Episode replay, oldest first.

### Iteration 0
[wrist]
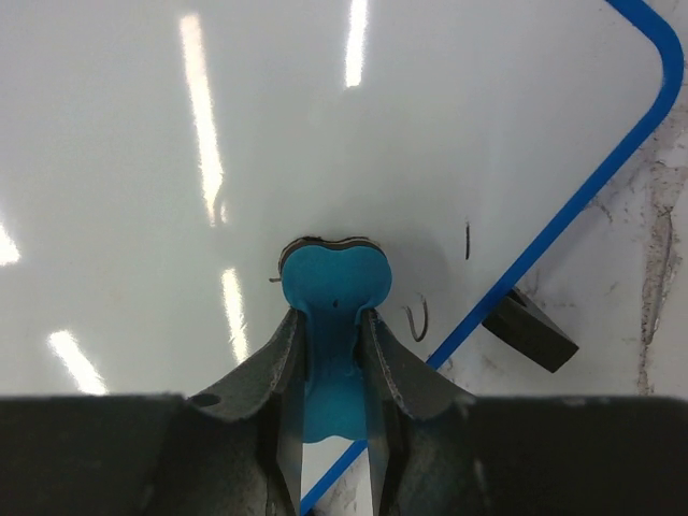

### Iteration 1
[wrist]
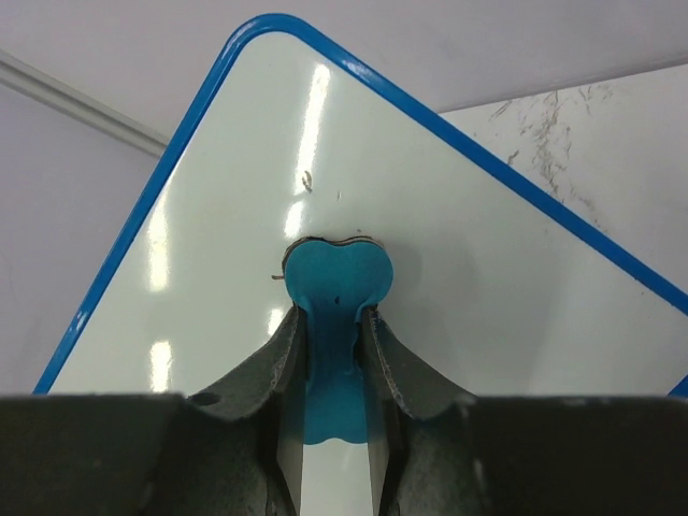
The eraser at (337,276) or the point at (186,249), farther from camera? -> the point at (186,249)
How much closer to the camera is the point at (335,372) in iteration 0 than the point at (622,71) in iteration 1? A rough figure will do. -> 0.09 metres
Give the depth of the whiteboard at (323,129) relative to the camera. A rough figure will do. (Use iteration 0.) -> 0.15 metres
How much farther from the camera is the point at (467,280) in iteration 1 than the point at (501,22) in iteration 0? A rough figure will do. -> 0.03 metres
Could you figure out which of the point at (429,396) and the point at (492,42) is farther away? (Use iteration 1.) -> the point at (492,42)
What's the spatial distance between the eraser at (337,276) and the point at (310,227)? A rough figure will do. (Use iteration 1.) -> 0.03 metres
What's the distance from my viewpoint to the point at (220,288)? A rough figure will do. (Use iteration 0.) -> 0.17 metres
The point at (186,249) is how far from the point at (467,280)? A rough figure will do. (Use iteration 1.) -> 0.11 metres
